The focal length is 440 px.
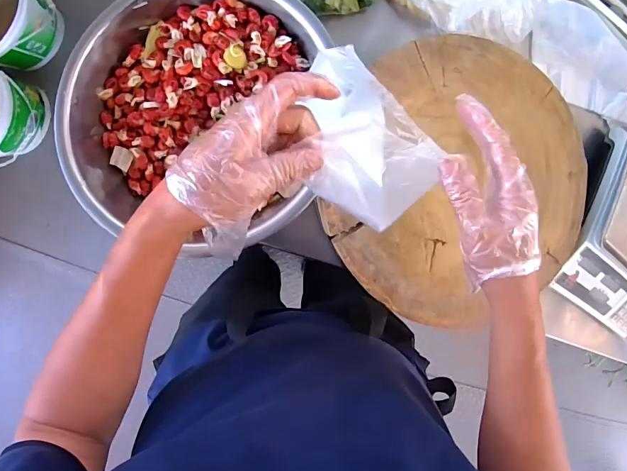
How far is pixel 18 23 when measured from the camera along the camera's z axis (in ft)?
3.061

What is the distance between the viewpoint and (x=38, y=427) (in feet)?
0.885

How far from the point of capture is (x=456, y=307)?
1.987 ft

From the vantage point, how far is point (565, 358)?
4.478 ft

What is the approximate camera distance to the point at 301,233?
2.515ft

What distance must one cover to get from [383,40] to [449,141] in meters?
0.284

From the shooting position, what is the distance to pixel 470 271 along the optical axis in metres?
0.322

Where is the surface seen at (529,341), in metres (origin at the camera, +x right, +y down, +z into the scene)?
(0.174, 0.081, 0.313)

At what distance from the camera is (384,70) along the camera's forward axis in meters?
0.545

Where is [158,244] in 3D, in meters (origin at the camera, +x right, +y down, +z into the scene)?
(-0.111, 0.005, 0.302)

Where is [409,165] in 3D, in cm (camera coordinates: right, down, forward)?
(9.0, -6.7, 40.2)

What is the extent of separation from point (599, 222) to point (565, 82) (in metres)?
0.257

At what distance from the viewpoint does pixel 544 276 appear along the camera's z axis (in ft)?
1.976

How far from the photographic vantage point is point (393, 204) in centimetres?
37.2
